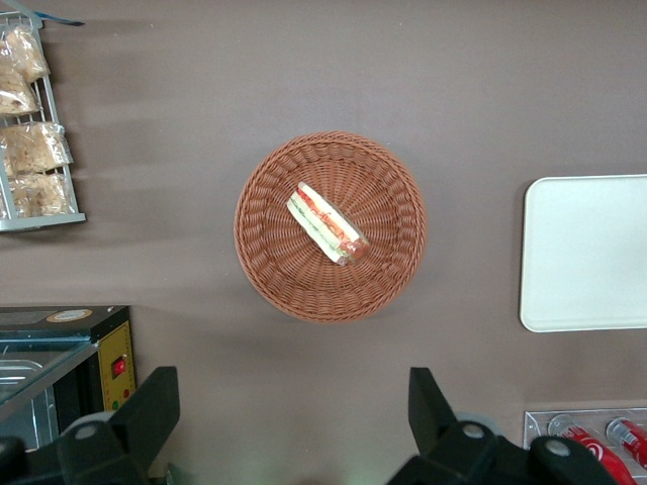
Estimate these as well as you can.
In this image, the depth of pixel <589, 366> is roughly 67.5 cm.
Relative to the camera, pixel <392, 470> is deeper than pixel <238, 136> by 9.4 cm.
Pixel <238, 136> and pixel <516, 21> sit about 45.5 cm from each other.
Pixel <191, 395> has a depth from the camera of 66.7 cm.
Measured from the camera, pixel <423, 100> is 60.1 cm away.
Pixel <512, 158> is at a depth of 61.7 cm.
The z-distance from the camera to pixel <516, 21> is 58.7 cm.
